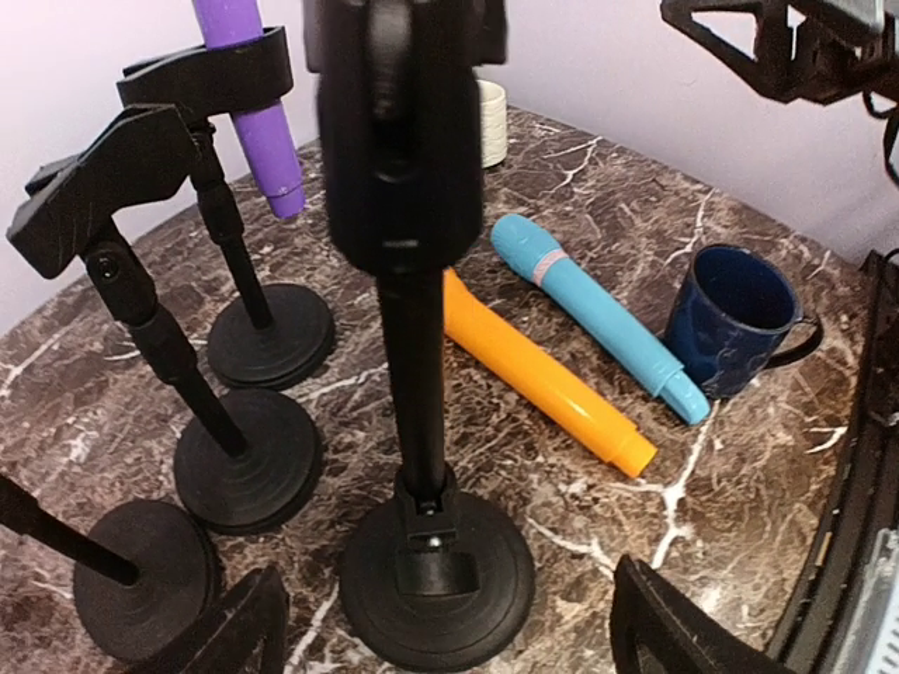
To centre the purple microphone @ (229, 21) in the shot, which way should the camera pan, left or right?
(A) right
(B) left
(B)
Were the photo printed and hung upside down on a wall, which of the blue microphone @ (528, 249) or the purple microphone @ (229, 21) would be seen nearer the ceiling?
(A) the purple microphone
(B) the blue microphone
(B)
In a left-right flipped copy of this picture, which side would the blue microphone @ (528, 249) be on relative to the purple microphone @ (229, 21), right or left?
(A) left
(B) right
(A)
